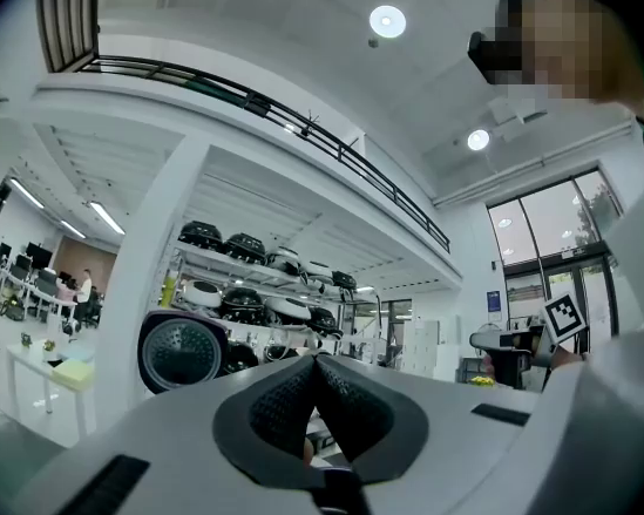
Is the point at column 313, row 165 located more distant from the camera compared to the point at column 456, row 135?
No.
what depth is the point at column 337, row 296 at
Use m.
1.64
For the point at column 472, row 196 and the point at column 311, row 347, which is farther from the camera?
point at column 472, row 196
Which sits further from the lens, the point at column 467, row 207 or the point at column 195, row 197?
point at column 467, row 207
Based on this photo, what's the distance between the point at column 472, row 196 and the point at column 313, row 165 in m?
4.75
